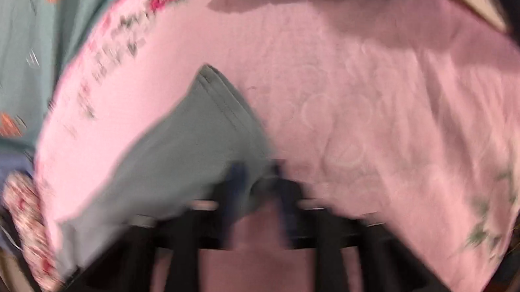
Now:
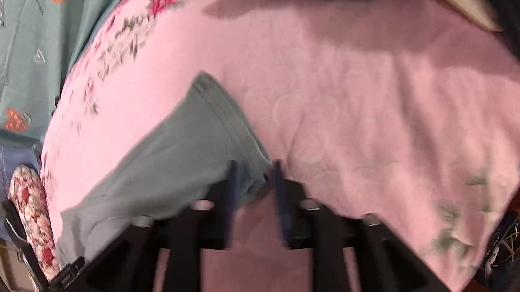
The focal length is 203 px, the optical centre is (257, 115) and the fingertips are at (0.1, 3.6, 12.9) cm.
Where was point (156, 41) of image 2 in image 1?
[157, 38]
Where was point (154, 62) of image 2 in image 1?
[155, 60]
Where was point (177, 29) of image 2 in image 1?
[180, 25]
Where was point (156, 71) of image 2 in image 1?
[159, 70]
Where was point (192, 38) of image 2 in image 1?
[198, 34]
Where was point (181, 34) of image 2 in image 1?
[185, 30]
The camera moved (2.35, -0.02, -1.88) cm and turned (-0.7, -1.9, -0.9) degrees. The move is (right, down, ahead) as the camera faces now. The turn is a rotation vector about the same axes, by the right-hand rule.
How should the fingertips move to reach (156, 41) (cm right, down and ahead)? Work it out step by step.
Same point in image 1: (157, 38)
Lens distortion: too large to triangulate
Estimated depth ≈ 27.7 cm
Right of the camera ≈ -16.0 cm
Down from the camera ≈ -11.9 cm
From the fingertips = (right, down, depth) - fingertips = (-16.0, -11.9, 27.7) - (0.1, 3.6, 12.9) = (-16.1, -15.5, 14.8) cm
Between the fingers? no
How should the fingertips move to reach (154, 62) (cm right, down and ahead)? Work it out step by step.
Same point in image 1: (155, 60)
Lens distortion: too large to triangulate
Estimated depth ≈ 25.8 cm
Right of the camera ≈ -14.9 cm
Down from the camera ≈ -7.8 cm
From the fingertips = (right, down, depth) - fingertips = (-14.9, -7.8, 25.8) - (0.1, 3.6, 12.9) = (-15.0, -11.4, 12.9) cm
Between the fingers? no
